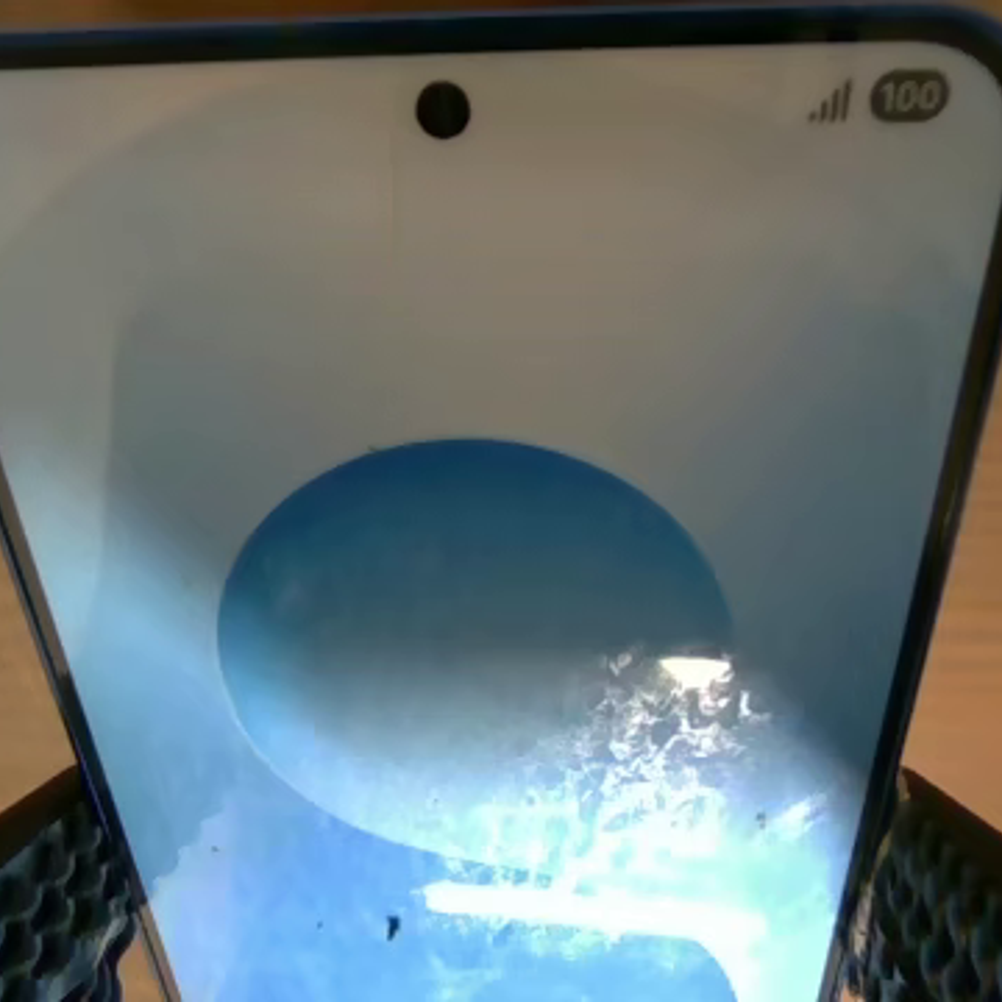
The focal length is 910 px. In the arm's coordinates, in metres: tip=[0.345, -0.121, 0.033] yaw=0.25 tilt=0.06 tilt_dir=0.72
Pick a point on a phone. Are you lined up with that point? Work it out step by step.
Phone: at (466, 318)
Where the gripper would land: (490, 822)
Offset right in the image ≈ -0.002 m
Offset up in the image ≈ 0.055 m
Image right, in the arm's axes = (cos(yaw), sin(yaw)) = (cos(0.25), sin(0.25)) = (0.969, 0.247)
Image up, in the arm's axes = (-sin(yaw), cos(yaw)) = (-0.247, 0.969)
Move = offset right × image right + offset up × image up = -0.002 × (0.969, 0.247) + 0.055 × (-0.247, 0.969) = (-0.016, 0.053) m
Goal = tip + move = (0.345, -0.121) + (-0.016, 0.053) = (0.329, -0.068) m
Length of the move = √((-0.016)² + 0.053²) = 0.055 m
Lined up (within 0.02 m)? 0.055 ≥ 0.02, so no
